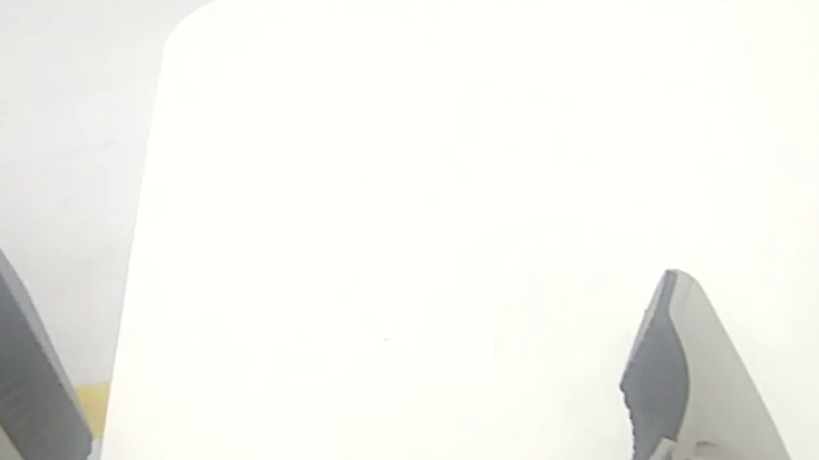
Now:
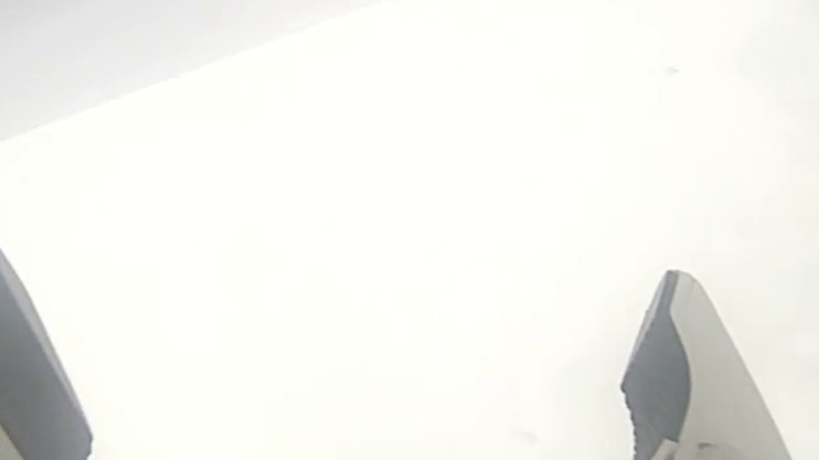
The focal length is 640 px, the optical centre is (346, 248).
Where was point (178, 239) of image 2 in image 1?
[448, 97]
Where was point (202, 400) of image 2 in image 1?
[459, 258]
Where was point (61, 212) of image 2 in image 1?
[325, 54]
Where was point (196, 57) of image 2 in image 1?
out of view
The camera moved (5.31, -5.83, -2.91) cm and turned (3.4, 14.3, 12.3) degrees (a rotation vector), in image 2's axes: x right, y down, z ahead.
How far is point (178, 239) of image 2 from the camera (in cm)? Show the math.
In image 1: (448, 97)
Lens distortion: small
Corrected for the turn = (448, 97) rotated by (-3.4, -14.3, -12.3) degrees = (258, 136)
Disparity in y = 136 - 239 = -103 px
Pixels from centre = 136 - 248 = -112 px
Depth = (focal length × move down - pixels from centre × move ahead) / disparity = (640 × (-5.83) - (-112) × (-2.91)) / (-103) = (-3731.2 - 325.92) / (-103) = -4057.12 / (-103) = 39.4 cm
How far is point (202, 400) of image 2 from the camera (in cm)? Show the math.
In image 1: (459, 258)
Lens distortion: small
Corrected for the turn = (459, 258) rotated by (-3.4, -14.3, -12.3) degrees = (303, 289)
Disparity in y = 289 - 400 = -111 px
Pixels from centre = 289 - 248 = 41 px
Depth = (focal length × move down - pixels from centre × move ahead) / disparity = (640 × (-5.83) - 41 × (-2.91)) / (-111) = (-3731.2 - (-119.31)) / (-111) = -3611.89 / (-111) = 32.5 cm
